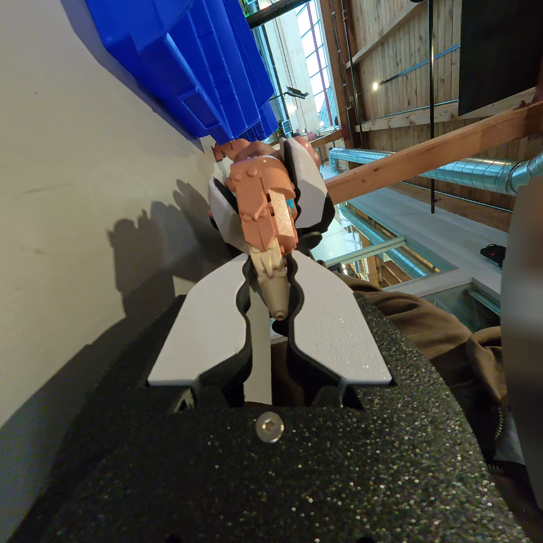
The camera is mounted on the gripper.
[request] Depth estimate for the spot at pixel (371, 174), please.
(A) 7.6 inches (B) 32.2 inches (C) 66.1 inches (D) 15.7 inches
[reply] C
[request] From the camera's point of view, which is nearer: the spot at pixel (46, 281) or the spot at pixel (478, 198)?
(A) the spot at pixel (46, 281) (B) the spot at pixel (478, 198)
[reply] A
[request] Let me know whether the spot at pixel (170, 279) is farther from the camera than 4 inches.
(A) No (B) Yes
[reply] B
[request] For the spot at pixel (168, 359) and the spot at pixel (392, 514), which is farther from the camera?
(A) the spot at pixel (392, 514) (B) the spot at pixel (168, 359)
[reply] B
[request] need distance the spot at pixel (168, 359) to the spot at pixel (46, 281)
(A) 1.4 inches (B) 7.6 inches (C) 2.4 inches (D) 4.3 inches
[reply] C
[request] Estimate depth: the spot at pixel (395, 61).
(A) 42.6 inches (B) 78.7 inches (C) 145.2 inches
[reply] C
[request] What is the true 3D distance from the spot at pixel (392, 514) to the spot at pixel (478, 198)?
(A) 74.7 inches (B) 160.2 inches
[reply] B
